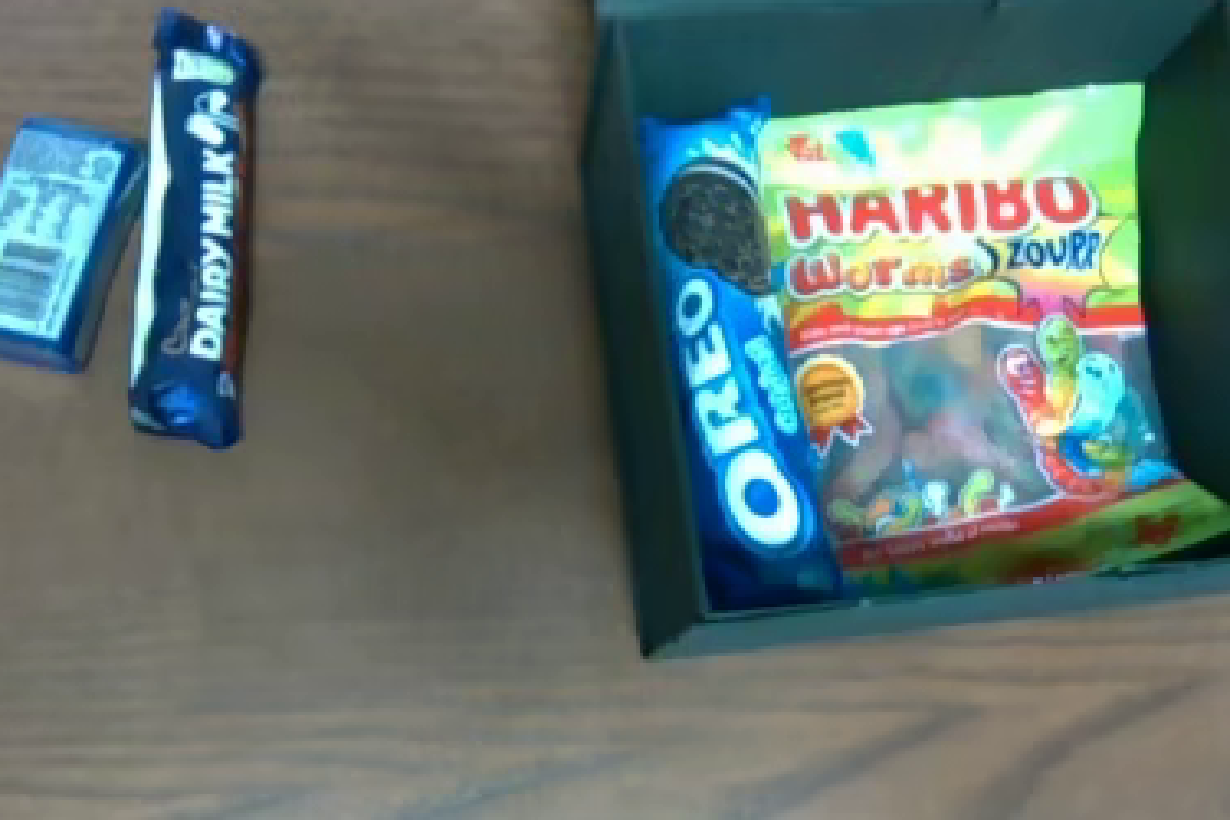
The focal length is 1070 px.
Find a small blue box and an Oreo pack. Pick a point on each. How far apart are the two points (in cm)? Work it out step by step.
Small blue box: at (47, 247), depth ≈ 33.7 cm
Oreo pack: at (769, 562), depth ≈ 31.3 cm
Difference in the image plane ≈ 24.6 cm
Depth difference = 33.7 - 31.3 = 2.4 cm
Total distance = sqrt(difference in the image plane^2 + depth difference^2) = sqrt(24.6^2 + 2.4^2) = 24.7 cm
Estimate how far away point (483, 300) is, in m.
0.370
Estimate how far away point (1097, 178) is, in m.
0.373
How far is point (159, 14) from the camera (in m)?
0.358
